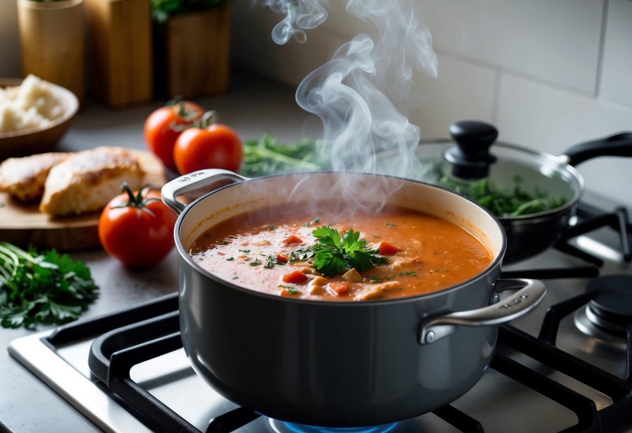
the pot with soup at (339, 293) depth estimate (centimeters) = 85.2
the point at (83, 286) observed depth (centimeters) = 104.7
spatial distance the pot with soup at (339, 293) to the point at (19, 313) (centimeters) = 31.9
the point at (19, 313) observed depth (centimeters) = 100.9
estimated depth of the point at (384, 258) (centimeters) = 89.1
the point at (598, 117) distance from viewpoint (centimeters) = 120.0
